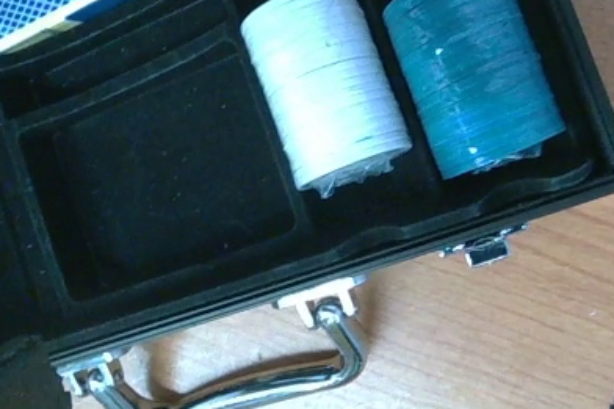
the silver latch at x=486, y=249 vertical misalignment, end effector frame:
down: 35 mm
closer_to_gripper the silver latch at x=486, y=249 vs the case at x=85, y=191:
silver latch
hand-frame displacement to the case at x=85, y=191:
left: 101 mm, down: 50 mm, forward: 142 mm
